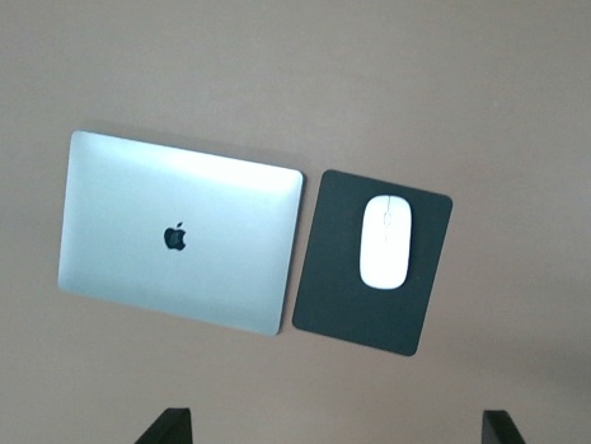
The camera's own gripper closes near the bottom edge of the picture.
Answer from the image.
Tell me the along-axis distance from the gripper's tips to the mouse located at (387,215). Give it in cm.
43.1

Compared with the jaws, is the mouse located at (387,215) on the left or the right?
right

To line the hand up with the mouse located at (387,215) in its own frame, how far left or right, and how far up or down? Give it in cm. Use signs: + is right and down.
[3.3, -6.5]

